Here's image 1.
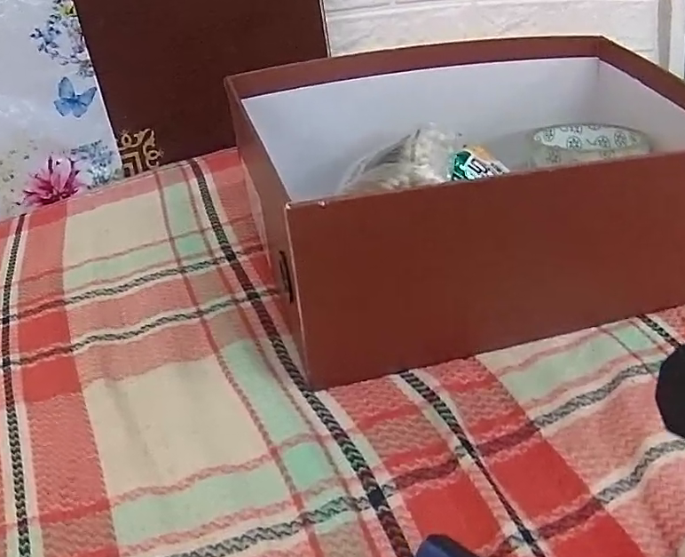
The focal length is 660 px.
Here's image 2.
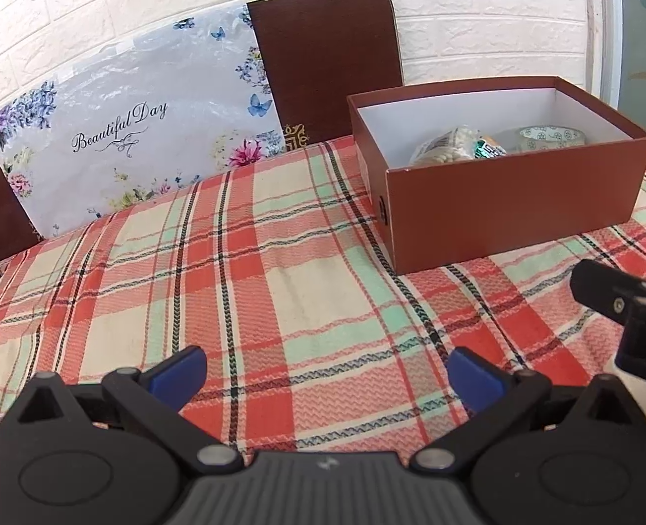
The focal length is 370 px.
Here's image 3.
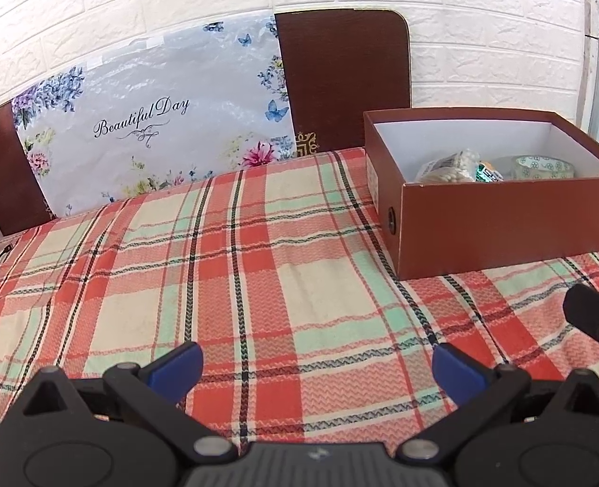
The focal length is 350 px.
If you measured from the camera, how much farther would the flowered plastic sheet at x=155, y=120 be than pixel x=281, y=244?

Relative to the camera, the flowered plastic sheet at x=155, y=120 is deeper than pixel x=281, y=244 by 11.7 cm.

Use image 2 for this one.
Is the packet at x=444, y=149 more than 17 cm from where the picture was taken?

Yes.

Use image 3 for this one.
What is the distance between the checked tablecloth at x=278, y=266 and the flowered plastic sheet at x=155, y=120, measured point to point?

Between the checked tablecloth at x=278, y=266 and the flowered plastic sheet at x=155, y=120, the distance is 33.0 cm.

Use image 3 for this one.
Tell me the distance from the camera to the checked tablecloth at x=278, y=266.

The camera sees the checked tablecloth at x=278, y=266 at a depth of 34.7 cm.

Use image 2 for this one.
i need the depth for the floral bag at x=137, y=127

The range from the camera to the floral bag at x=137, y=127 is 46.8 cm.

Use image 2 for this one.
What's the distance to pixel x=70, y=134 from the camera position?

The distance from the camera to pixel x=70, y=134 comes out to 44.0 cm.

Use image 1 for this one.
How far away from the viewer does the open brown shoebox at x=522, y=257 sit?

The distance from the camera to the open brown shoebox at x=522, y=257 comes out to 29.8 cm.

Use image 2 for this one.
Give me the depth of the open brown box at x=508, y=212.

The estimated depth of the open brown box at x=508, y=212 from the camera is 27.0 cm.

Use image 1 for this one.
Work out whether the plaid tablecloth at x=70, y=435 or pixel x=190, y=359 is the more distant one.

Of the plaid tablecloth at x=70, y=435 and pixel x=190, y=359, the more distant from the viewpoint is pixel x=190, y=359.

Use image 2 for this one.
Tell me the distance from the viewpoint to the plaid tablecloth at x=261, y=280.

The picture puts the plaid tablecloth at x=261, y=280 at a depth of 33.0 cm.

